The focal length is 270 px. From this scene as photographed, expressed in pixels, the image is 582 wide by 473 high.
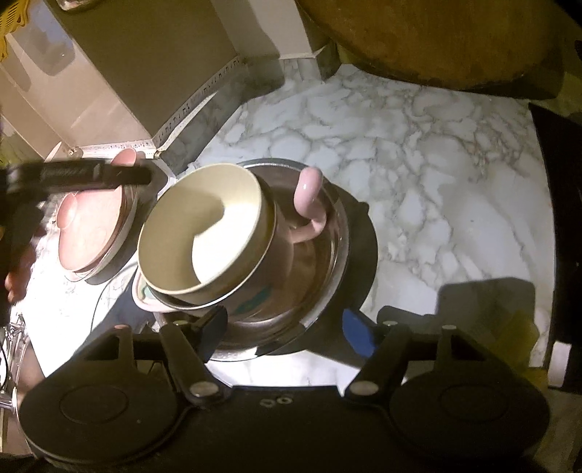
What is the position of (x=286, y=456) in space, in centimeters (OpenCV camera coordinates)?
(0.0, 3.7, 3.8)

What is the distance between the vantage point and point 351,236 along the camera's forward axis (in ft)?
0.830

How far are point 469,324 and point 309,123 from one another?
1.033 ft

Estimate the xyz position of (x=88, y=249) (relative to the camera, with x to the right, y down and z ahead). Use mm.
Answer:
(-323, 5, 357)

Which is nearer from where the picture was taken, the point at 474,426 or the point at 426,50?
the point at 474,426

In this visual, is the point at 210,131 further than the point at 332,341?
Yes

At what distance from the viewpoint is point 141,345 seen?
0.256ft

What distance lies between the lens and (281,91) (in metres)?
0.418

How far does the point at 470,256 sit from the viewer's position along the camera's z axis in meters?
0.206

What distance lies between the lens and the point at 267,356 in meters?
0.224

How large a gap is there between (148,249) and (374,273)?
19.3 cm

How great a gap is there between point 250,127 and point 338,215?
0.853 ft

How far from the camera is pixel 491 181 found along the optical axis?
23.0cm

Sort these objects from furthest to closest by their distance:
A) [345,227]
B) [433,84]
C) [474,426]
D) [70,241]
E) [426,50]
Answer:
[70,241]
[433,84]
[426,50]
[345,227]
[474,426]

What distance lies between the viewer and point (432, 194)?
9.68 inches

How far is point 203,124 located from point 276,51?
182 mm

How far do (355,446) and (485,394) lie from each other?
36mm

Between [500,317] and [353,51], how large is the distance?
39.8 cm

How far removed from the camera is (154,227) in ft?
0.690

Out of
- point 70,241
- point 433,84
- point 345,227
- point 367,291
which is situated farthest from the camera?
point 70,241

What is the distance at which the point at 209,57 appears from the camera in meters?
0.358

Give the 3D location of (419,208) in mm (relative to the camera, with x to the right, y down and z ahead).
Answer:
(131, -38, 244)
